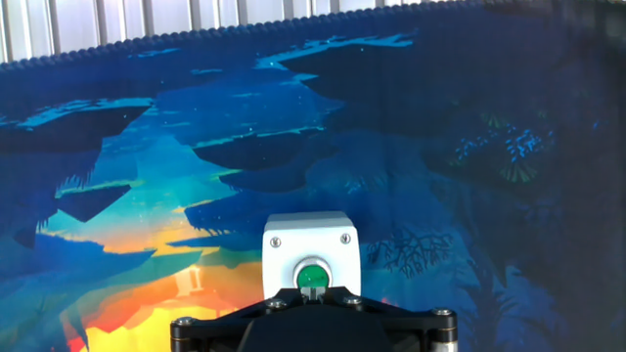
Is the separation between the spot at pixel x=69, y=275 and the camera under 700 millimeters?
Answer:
yes
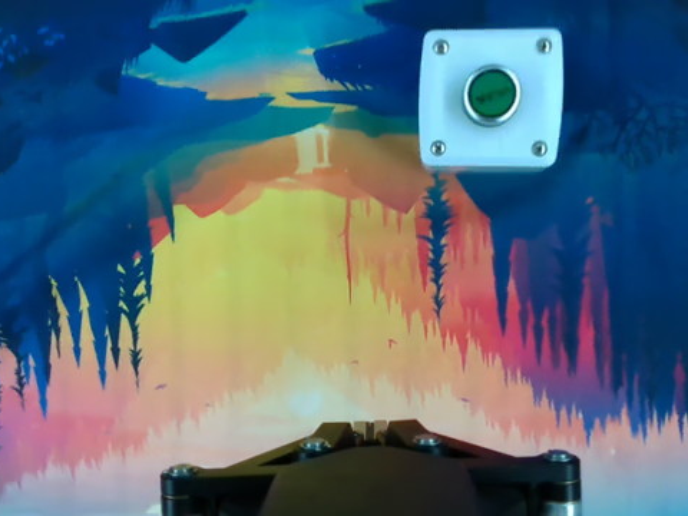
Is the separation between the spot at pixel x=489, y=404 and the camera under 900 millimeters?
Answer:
yes
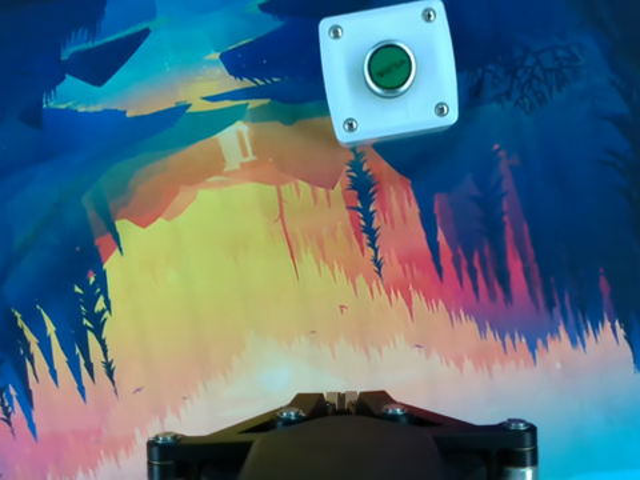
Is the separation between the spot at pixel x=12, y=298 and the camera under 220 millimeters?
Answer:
no
